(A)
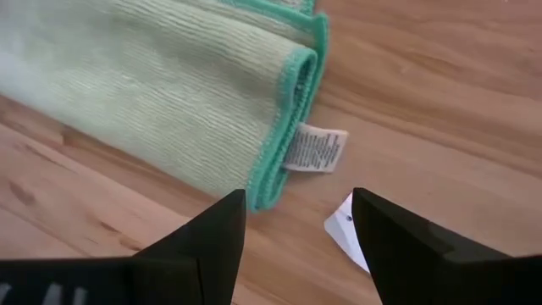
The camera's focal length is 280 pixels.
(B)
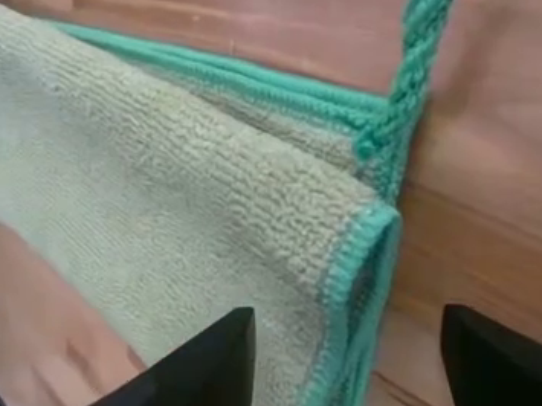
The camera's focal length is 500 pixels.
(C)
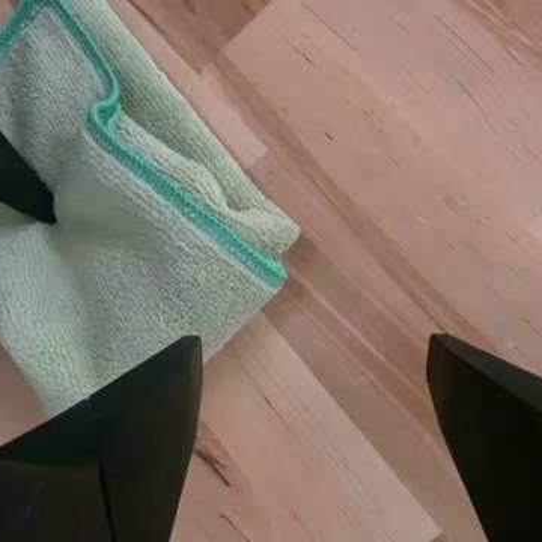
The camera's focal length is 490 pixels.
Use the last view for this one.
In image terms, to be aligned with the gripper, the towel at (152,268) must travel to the right.
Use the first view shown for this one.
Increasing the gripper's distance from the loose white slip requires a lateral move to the left.
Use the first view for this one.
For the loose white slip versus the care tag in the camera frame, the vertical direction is down.
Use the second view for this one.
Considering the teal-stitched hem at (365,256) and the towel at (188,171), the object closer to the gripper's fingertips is the teal-stitched hem.
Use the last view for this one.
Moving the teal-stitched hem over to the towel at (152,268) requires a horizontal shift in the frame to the left.
